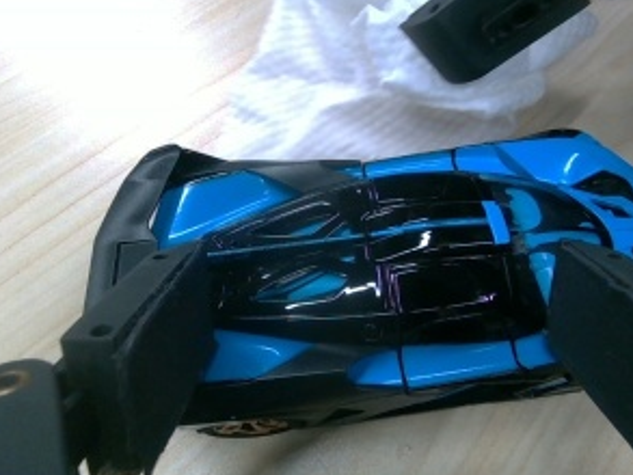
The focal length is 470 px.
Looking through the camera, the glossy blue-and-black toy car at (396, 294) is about 0.098 m away.
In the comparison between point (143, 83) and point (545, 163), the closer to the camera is point (545, 163).
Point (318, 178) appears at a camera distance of 0.107 m.
